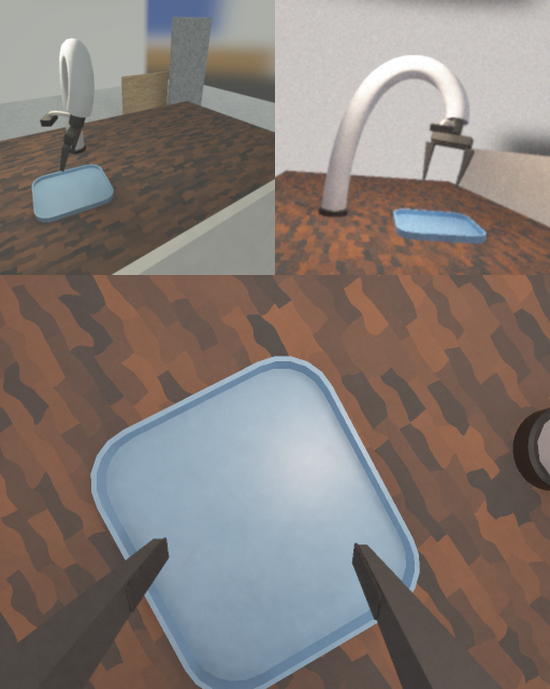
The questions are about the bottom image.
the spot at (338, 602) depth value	28.1 centimeters
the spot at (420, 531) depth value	29.0 centimeters
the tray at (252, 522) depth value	27.7 centimeters
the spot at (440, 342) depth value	29.6 centimeters
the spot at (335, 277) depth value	29.0 centimeters
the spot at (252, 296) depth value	28.5 centimeters
